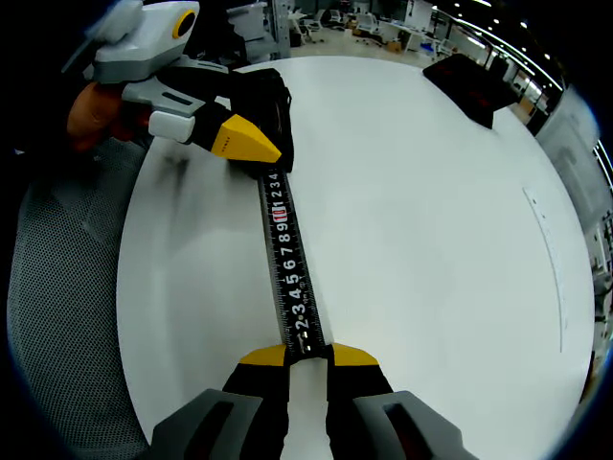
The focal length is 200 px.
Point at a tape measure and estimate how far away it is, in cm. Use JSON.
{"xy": [292, 287], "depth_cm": 11.7}
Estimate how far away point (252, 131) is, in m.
0.127
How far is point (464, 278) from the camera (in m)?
0.137
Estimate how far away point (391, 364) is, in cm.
11.8
